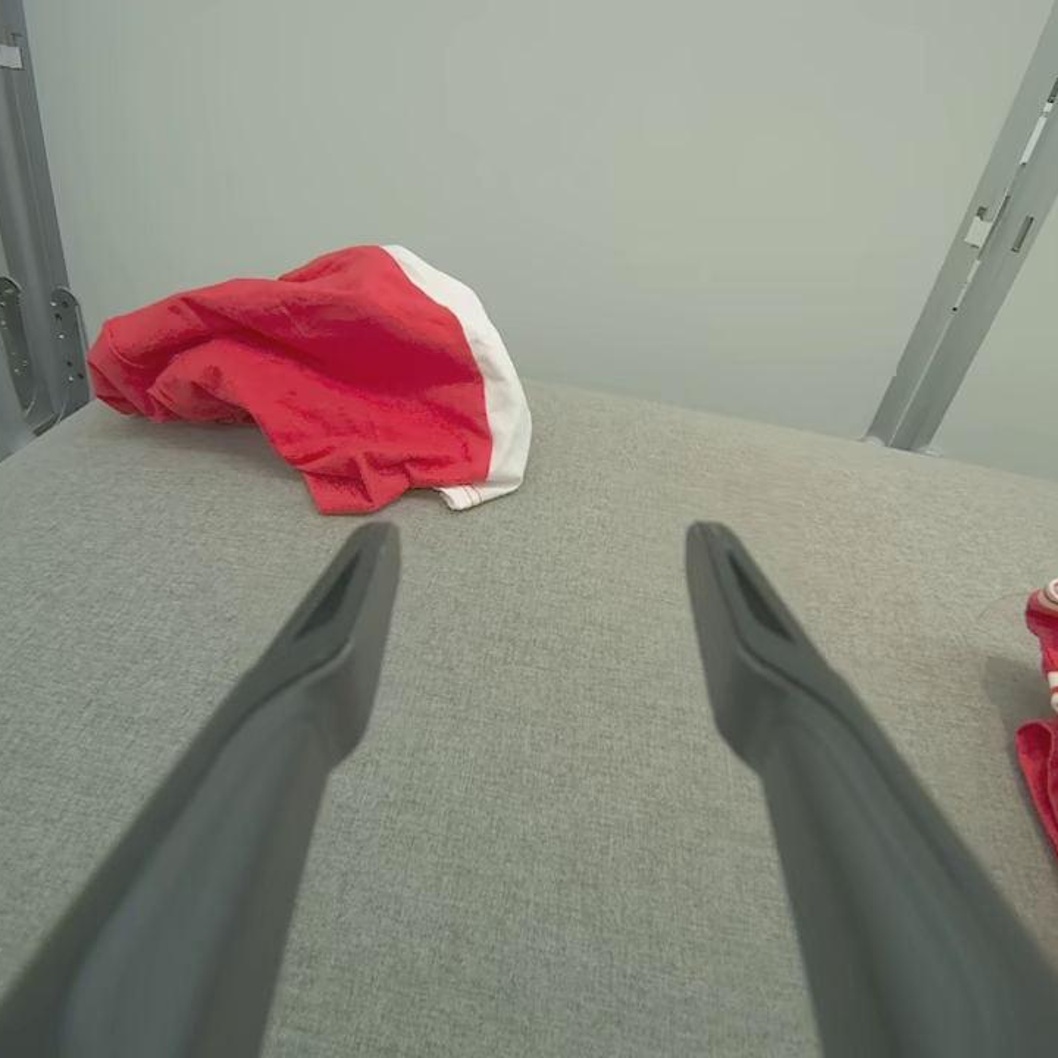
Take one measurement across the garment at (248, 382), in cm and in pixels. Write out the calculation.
Actual size ≈ 22.3 cm
Endpoints: (96, 387), (516, 374)
Size in pixels = sqrt((516 - 96)^2 + (387 - 374)^2) = 420 px
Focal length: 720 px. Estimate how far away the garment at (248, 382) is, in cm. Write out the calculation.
Depth = focal length * actual size / size in pixels = 720 * 22.3 / 420 = 38.2 cm
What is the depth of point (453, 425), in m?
0.369
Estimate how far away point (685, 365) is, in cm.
81.5
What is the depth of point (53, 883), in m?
0.199
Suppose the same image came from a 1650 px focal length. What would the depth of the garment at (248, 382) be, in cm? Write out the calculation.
Depth = focal length * actual size / size in pixels = 1650 * 22.3 / 420 = 87.6 cm
